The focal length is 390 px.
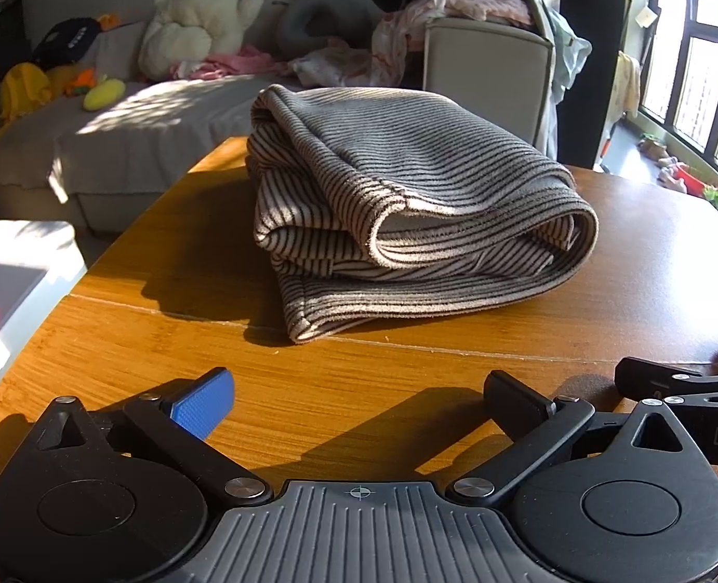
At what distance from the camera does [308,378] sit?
0.165m

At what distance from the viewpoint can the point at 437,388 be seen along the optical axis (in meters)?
0.162

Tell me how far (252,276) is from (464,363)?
124 mm

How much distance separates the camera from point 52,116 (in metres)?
0.994

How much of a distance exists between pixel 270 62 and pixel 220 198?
1.046 m

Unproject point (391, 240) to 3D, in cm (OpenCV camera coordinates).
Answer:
(1.4, -2.2, 16.4)

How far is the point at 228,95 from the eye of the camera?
86.8 centimetres

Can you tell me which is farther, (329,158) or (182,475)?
(329,158)

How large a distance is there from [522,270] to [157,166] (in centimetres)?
96.3

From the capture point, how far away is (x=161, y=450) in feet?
0.234

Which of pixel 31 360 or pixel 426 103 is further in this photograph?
pixel 426 103

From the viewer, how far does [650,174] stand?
1.932 metres

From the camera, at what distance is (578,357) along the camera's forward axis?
0.565ft

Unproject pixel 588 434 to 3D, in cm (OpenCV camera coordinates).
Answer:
(5.8, 3.7, 8.2)

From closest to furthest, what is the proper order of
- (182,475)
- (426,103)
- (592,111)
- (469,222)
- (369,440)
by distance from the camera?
1. (182,475)
2. (369,440)
3. (469,222)
4. (426,103)
5. (592,111)

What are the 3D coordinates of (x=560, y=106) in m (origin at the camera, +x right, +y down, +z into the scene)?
(0.650, -0.591, 1.027)

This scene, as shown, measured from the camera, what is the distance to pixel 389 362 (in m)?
0.173

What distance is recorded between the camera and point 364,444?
0.142m

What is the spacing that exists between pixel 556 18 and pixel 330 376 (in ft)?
3.272

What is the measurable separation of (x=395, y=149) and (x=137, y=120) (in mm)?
945

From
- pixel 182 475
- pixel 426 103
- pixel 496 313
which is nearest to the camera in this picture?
pixel 182 475

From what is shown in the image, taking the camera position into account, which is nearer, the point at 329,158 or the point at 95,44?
the point at 329,158

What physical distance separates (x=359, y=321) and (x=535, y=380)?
89 millimetres
